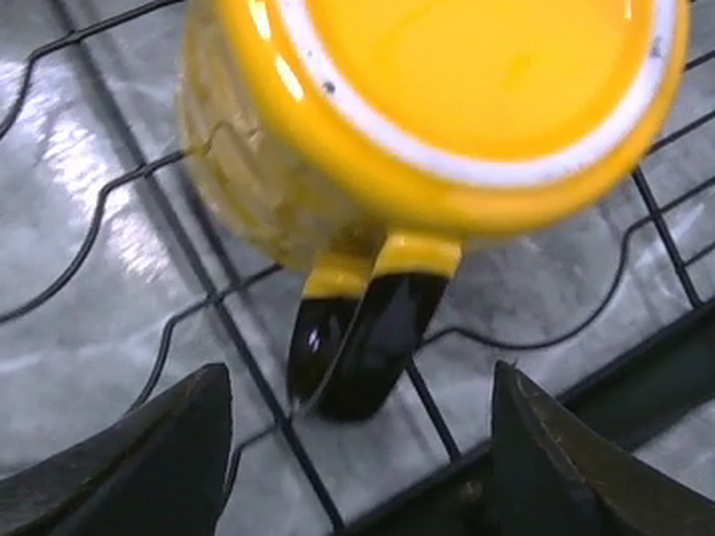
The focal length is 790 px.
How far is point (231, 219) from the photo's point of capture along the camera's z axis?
185 millimetres

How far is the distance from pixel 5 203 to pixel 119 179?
0.094 feet

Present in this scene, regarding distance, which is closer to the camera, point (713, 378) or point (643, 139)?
point (643, 139)

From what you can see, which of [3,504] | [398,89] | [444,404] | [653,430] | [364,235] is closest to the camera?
[3,504]

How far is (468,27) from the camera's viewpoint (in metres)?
0.124

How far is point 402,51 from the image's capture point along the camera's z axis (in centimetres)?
12.0

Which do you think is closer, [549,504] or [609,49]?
[549,504]

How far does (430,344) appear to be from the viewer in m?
0.234

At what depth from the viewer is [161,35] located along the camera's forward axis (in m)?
0.216

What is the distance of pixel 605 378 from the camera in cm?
21.7

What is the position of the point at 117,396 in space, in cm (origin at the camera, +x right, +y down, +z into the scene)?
(-6.2, 3.4, 20.7)

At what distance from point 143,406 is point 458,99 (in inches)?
2.66

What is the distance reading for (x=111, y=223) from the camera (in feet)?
0.688

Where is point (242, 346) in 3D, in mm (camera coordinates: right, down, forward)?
(-31, 21, 213)

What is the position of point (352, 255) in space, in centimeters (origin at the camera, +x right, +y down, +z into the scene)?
(-0.1, -0.2, 16.4)

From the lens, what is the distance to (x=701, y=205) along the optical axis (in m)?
0.261

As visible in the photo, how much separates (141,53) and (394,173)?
12.4 cm

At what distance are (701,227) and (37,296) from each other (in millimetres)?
207

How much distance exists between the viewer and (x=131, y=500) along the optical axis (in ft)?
0.308

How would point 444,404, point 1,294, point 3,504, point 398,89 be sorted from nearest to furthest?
point 3,504 → point 398,89 → point 1,294 → point 444,404

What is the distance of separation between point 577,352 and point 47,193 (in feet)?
0.531

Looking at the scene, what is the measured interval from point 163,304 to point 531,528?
13.4 cm

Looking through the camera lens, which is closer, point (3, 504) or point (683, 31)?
point (3, 504)
